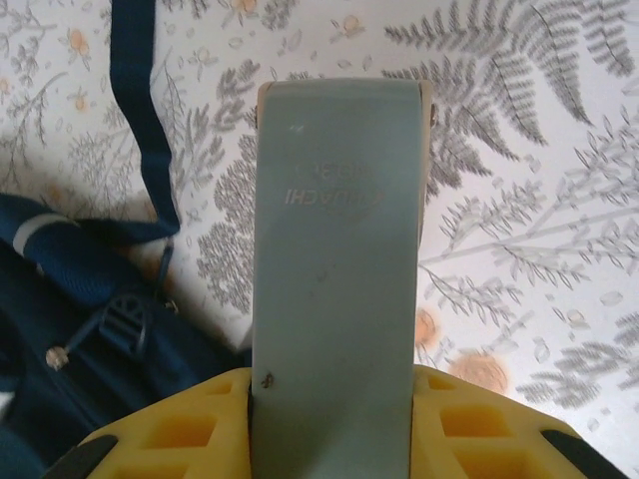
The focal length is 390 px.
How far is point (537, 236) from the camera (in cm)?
18.0
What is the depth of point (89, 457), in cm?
5.7
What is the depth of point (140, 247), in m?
0.280
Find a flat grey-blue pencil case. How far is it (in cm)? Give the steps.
Pixel: (334, 259)
Endpoints: (254, 276), (416, 282)
Size in the image = sqrt((416 - 254)**2 + (282 - 276)**2) = 162 px
Physical size ~ 3.0 cm
Distance from the camera = focal length * physical size / size in the image = 390 * 3.0 / 162 = 7.2 cm
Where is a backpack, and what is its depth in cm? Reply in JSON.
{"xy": [60, 309], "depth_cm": 24.3}
